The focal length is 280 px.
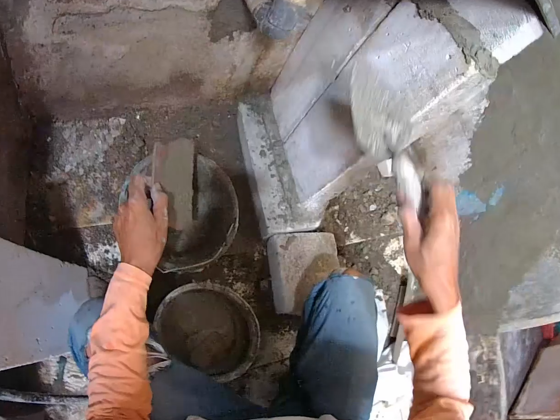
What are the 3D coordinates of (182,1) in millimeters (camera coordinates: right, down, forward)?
(-224, -460, 478)

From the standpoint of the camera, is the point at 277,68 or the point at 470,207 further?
the point at 470,207

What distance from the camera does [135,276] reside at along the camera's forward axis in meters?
0.35

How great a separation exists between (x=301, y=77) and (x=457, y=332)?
0.69 m

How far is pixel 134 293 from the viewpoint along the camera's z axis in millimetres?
340

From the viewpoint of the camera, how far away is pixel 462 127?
3.364ft

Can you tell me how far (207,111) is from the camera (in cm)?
87.9

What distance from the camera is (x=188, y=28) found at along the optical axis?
0.56 metres

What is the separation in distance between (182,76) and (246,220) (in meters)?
0.46

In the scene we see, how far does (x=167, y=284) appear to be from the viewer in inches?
28.62

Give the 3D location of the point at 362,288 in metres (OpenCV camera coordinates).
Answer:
(0.171, 0.166, 0.559)

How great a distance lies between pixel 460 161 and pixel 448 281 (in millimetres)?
1008

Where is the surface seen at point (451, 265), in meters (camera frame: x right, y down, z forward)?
(0.207, 0.070, 0.295)

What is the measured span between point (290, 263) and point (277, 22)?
1.887 ft

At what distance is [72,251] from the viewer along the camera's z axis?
621 mm

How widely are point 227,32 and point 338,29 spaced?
27.9 cm

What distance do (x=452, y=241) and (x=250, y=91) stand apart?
783 mm

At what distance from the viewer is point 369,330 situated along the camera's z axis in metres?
0.52

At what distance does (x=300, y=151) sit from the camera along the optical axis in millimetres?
754
